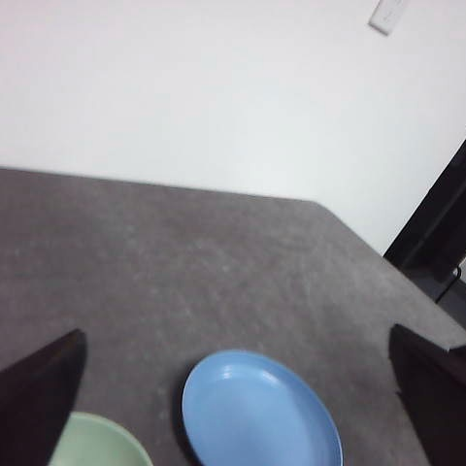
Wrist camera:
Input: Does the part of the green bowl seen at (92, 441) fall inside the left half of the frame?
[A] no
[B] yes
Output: [B]
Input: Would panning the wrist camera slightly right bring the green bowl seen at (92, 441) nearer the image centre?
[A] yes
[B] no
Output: [B]
